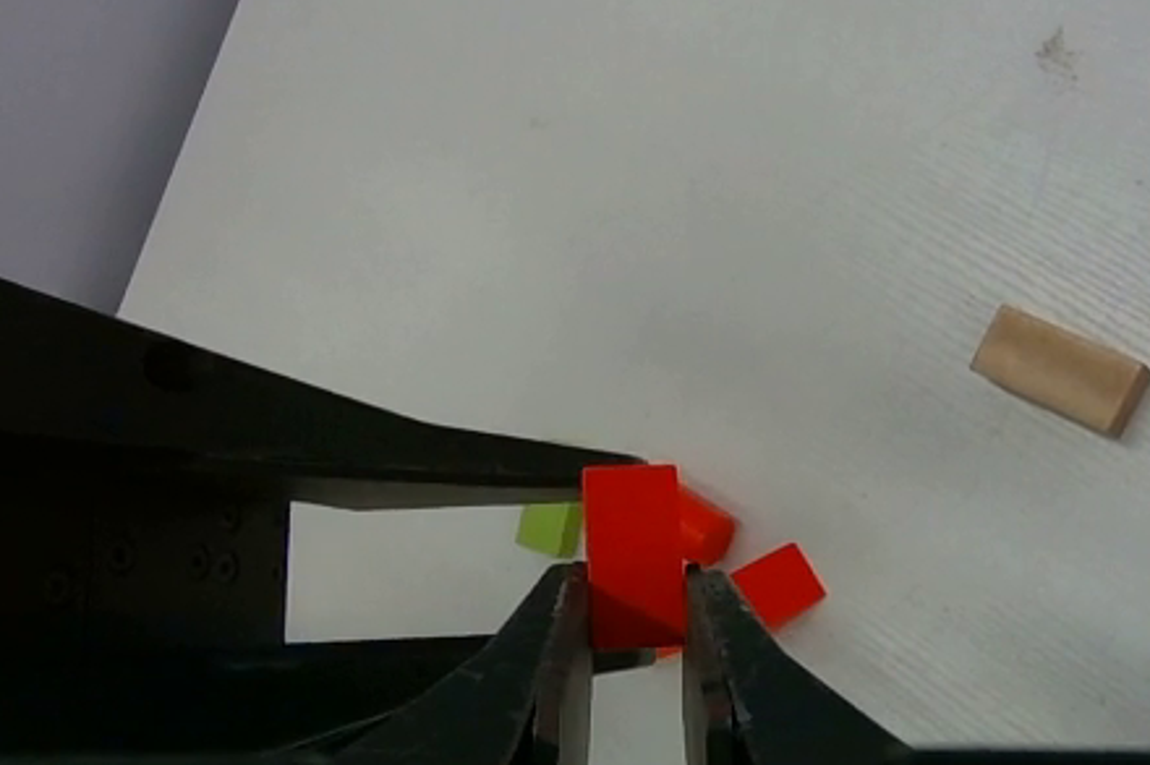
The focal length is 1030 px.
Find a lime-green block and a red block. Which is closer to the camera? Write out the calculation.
Lime-green block: at (550, 528), depth ~ 46.0 cm
Red block: at (631, 502), depth ~ 14.0 cm
Compare the depths: 14.0 < 46.0
Closer to the camera: red block
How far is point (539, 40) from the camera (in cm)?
49.3
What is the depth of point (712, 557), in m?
0.415
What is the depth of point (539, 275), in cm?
48.5
